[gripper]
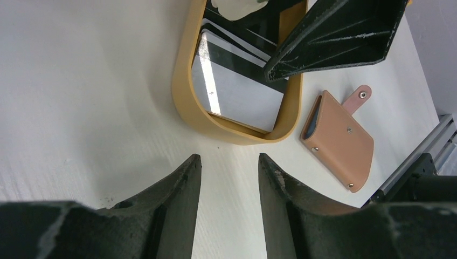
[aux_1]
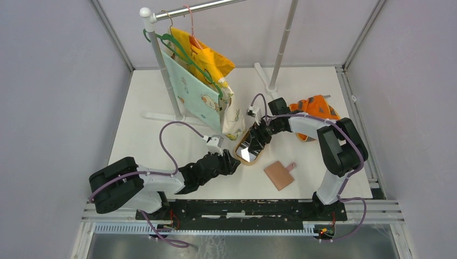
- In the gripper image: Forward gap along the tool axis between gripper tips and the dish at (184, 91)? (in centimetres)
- 3.4 centimetres.
